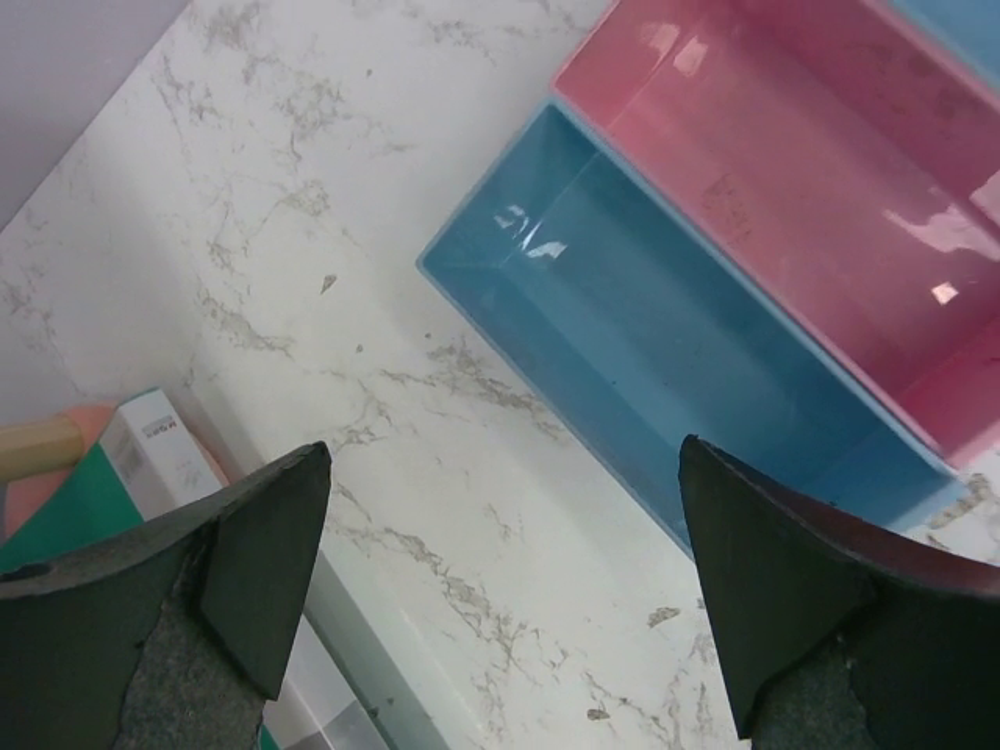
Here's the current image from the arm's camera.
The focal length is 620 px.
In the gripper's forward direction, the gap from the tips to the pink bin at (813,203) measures 4.7 inches.
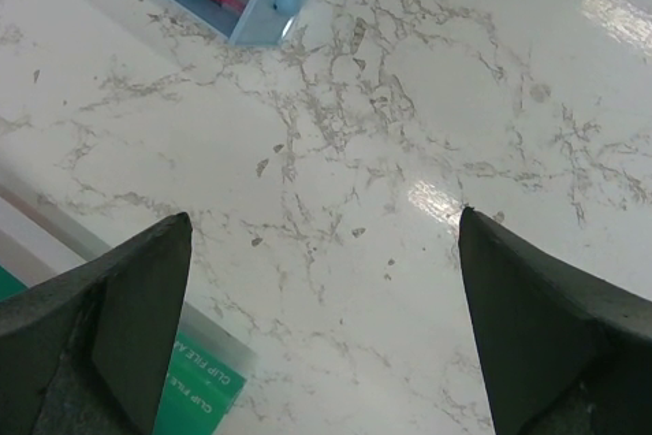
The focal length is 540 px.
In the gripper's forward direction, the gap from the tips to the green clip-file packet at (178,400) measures 1.5 inches.
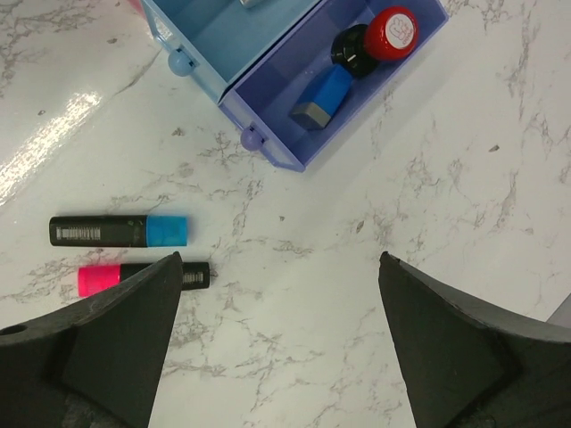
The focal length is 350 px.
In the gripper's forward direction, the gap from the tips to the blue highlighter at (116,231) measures 3.6 inches.
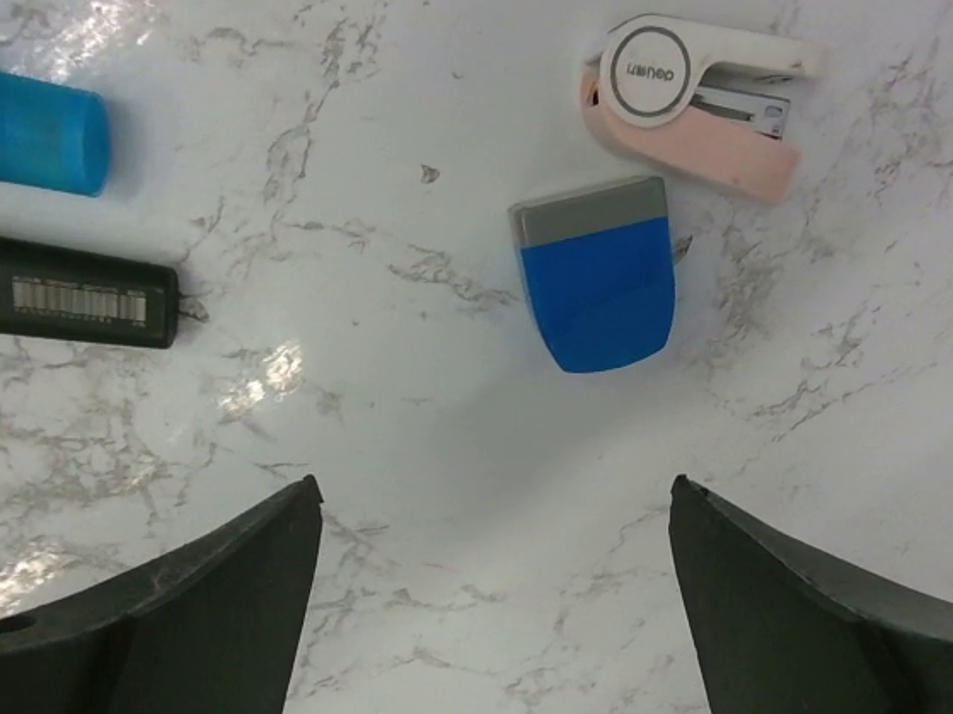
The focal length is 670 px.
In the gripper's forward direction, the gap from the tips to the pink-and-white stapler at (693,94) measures 3.9 inches.
